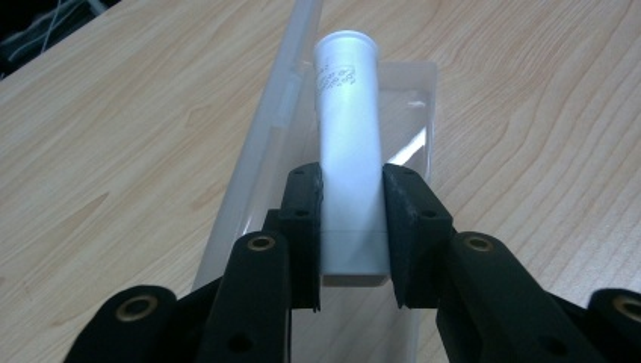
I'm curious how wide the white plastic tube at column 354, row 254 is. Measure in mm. 19 mm.
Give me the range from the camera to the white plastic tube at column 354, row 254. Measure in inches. 3.6 in.
